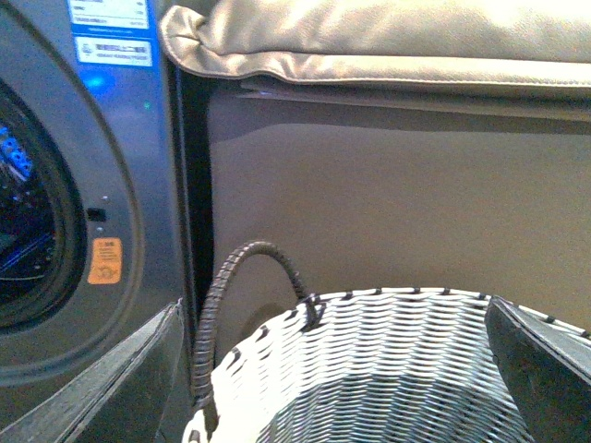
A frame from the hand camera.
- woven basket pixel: 389,369
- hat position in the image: Not in the image
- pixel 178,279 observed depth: 16.6 in
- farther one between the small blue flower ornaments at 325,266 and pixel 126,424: No small blue flower ornaments visible
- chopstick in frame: No
